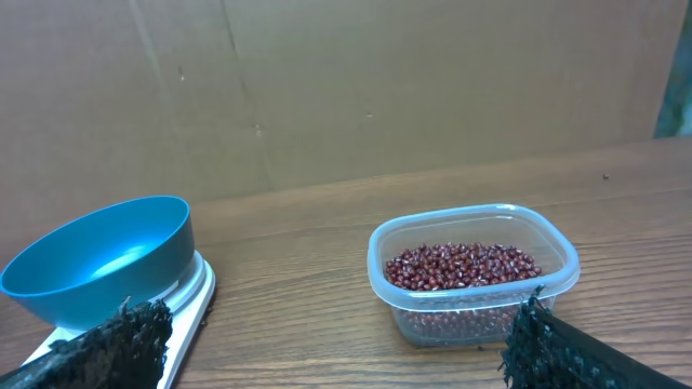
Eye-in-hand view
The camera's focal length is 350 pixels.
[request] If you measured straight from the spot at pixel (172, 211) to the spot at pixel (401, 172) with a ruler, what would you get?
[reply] roughly 14.9 inches
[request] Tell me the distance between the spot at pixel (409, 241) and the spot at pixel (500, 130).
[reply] roughly 13.8 inches
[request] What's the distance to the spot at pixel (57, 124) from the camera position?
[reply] roughly 23.6 inches
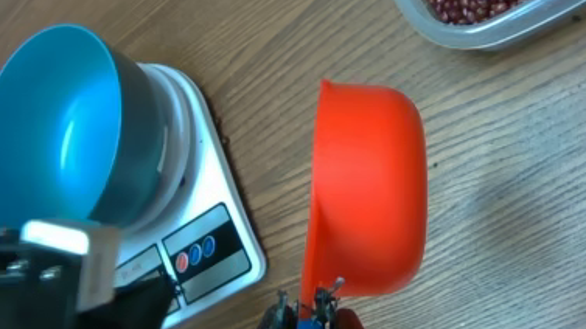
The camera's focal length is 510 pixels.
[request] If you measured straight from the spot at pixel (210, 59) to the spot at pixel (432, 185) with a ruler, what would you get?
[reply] roughly 8.8 inches
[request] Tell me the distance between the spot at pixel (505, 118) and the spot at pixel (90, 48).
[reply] roughly 11.9 inches
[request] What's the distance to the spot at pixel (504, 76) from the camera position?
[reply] roughly 12.2 inches
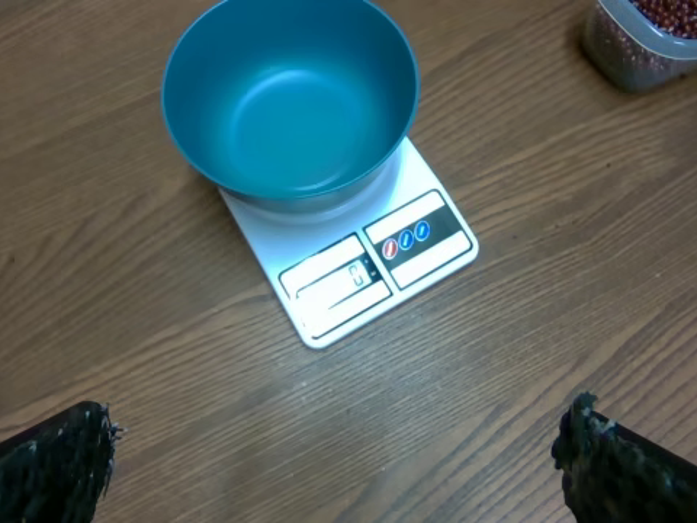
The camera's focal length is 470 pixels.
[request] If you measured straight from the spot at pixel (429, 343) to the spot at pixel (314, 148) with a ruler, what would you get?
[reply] roughly 6.7 inches
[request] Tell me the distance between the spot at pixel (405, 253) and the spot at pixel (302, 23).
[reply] roughly 7.3 inches
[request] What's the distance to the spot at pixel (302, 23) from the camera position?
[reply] roughly 13.6 inches
